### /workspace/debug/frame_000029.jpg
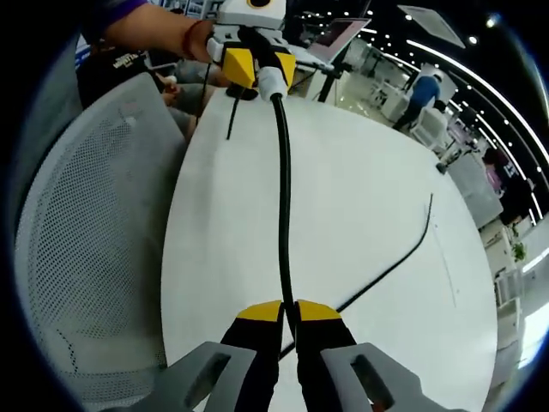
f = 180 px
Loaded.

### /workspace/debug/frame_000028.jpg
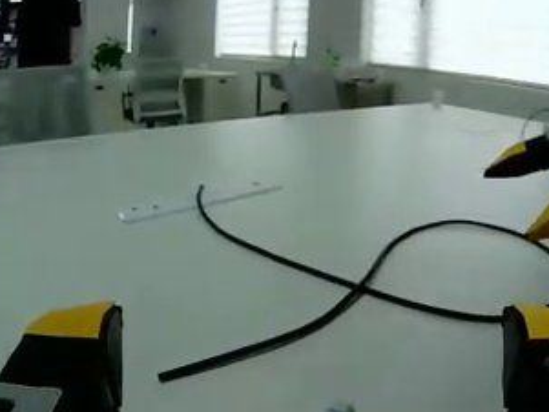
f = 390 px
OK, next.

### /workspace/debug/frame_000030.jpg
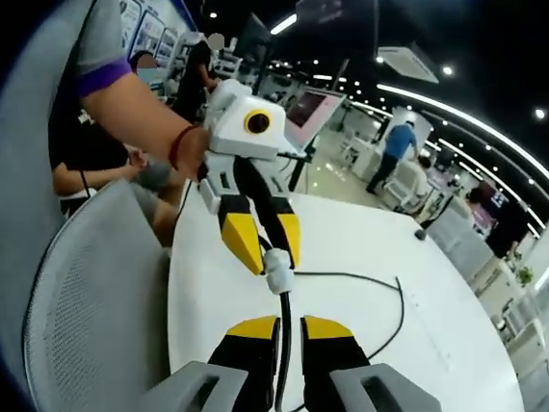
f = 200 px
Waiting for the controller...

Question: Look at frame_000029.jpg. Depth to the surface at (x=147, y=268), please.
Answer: 0.180 m

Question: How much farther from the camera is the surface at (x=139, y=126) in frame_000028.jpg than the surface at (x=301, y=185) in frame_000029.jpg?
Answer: 3.014 m

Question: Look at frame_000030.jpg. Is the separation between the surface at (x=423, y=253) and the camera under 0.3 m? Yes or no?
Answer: No

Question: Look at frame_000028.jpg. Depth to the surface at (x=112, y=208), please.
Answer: 0.583 m

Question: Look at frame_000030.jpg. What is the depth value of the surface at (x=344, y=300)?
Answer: 0.388 m

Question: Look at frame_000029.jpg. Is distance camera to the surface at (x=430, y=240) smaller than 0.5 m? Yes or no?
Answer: Yes

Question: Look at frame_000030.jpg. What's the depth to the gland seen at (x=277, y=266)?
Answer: 0.141 m

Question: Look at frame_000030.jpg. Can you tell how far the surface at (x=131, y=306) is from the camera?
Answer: 0.208 m

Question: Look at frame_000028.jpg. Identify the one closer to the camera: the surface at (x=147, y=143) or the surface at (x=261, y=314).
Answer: The surface at (x=261, y=314)

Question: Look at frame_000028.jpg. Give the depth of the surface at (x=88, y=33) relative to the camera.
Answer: 4.756 m

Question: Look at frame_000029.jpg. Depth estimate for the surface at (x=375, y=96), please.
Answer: 3.215 m

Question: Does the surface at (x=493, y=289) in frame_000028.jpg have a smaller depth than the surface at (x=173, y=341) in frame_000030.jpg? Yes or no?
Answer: No

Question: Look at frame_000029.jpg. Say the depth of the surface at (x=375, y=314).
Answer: 0.215 m

